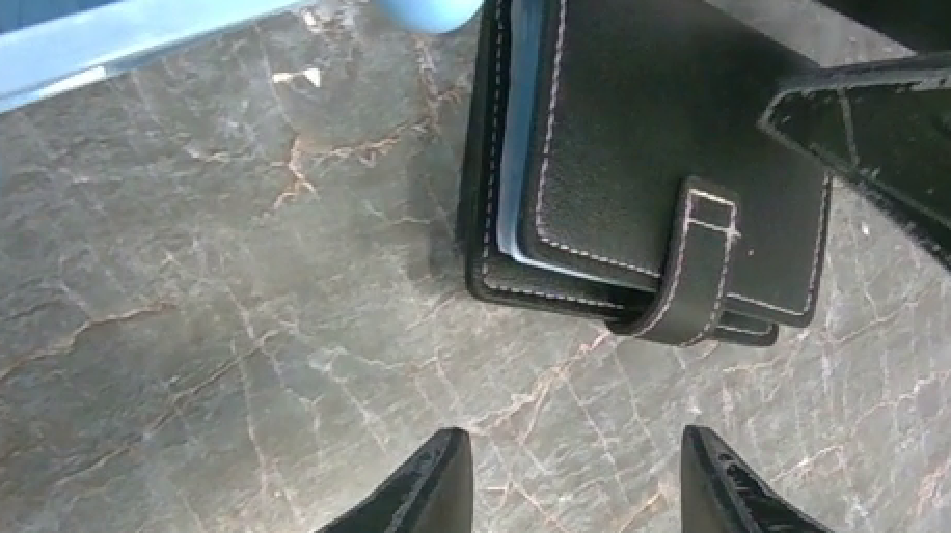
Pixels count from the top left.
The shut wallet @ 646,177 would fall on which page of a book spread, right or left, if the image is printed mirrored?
Left.

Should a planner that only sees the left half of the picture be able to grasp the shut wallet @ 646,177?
No.

